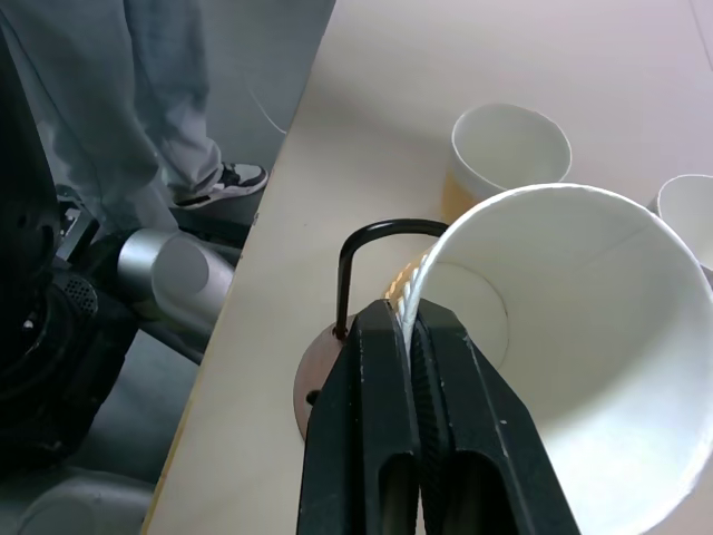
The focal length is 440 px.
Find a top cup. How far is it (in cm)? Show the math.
Location: (506, 147)
Edges: (448, 171), (560, 128)
Size in pixels = √((560 − 448)² + (171 − 128)²) = 120 px
True size ≈ 7.6 cm
Depth = focal length × true size ÷ size in pixels = 440 × 7.6 ÷ 120 = 27.9 cm
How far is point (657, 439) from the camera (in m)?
0.093
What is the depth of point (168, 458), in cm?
24.6
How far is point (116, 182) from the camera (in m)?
0.786
